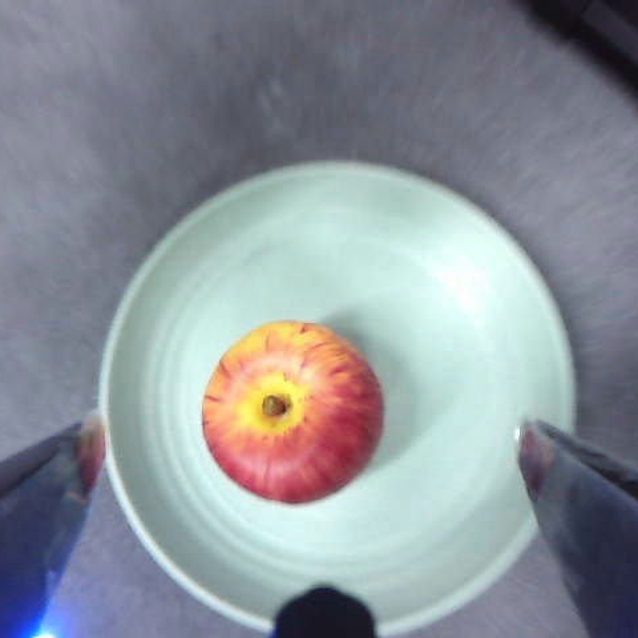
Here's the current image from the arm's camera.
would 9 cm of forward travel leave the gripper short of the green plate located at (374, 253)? Yes
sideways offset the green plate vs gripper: My estimate is 2.8 cm right.
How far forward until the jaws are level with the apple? 6.8 cm or so.
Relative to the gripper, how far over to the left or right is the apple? I'd say 0.7 cm left.
